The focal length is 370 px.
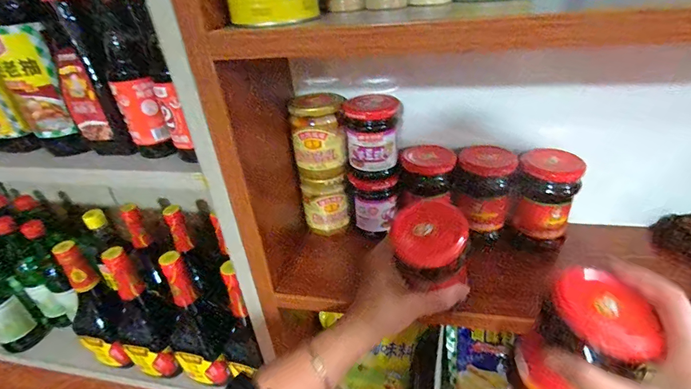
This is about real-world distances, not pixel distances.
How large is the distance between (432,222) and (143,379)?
0.622 m

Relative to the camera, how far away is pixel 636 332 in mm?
227

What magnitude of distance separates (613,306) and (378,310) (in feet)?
0.578

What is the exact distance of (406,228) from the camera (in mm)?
319

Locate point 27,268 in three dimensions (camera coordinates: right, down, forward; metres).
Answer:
(-0.605, 0.140, 0.699)

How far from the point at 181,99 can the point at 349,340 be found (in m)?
0.255

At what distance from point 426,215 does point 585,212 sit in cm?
30.0

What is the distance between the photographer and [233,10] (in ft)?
0.947

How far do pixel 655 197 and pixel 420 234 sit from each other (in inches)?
14.09

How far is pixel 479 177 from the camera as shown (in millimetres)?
425

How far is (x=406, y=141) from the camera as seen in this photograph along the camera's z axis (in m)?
0.465

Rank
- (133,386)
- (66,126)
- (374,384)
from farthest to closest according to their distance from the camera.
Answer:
(133,386)
(374,384)
(66,126)

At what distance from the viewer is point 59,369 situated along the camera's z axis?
705 millimetres

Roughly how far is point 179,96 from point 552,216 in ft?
1.324

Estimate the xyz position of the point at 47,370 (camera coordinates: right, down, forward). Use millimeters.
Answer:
(-579, 342, 713)

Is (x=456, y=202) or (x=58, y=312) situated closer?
(x=456, y=202)

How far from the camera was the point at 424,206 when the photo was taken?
0.329 metres

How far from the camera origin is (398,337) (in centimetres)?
54.4

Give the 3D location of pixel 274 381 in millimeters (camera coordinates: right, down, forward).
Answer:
(-59, 154, 303)

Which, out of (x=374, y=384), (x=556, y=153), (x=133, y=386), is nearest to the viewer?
(x=556, y=153)

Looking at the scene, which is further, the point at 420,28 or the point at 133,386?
the point at 133,386

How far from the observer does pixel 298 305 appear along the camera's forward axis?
0.404m
